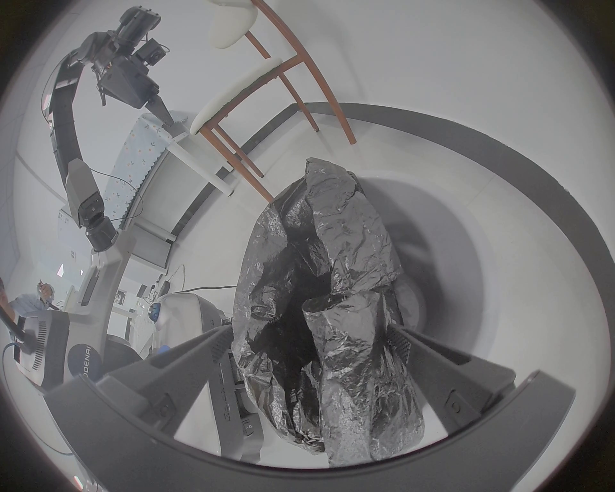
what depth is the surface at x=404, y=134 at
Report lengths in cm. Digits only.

45.3

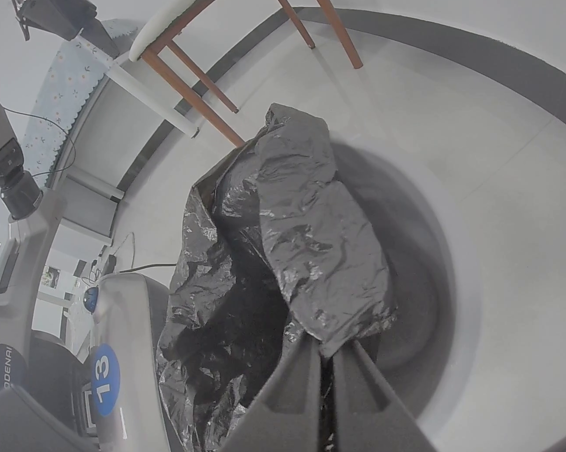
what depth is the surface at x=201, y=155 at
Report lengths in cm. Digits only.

91.8

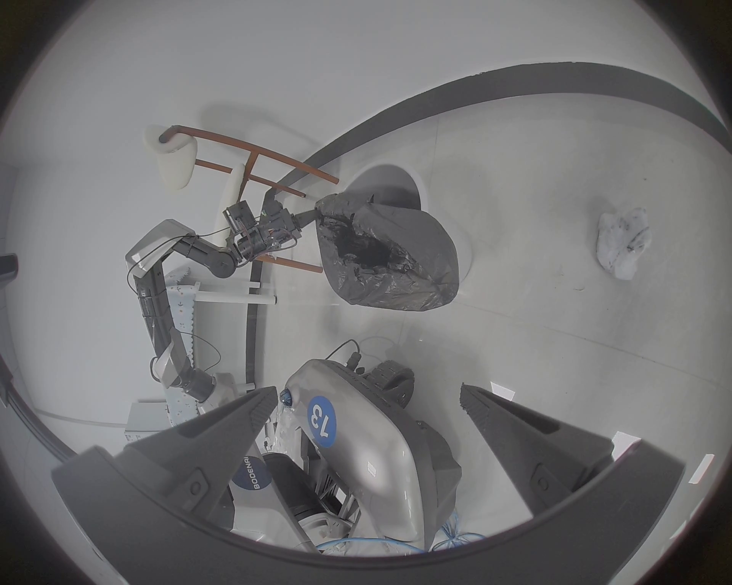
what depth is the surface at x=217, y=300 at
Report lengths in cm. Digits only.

99.3

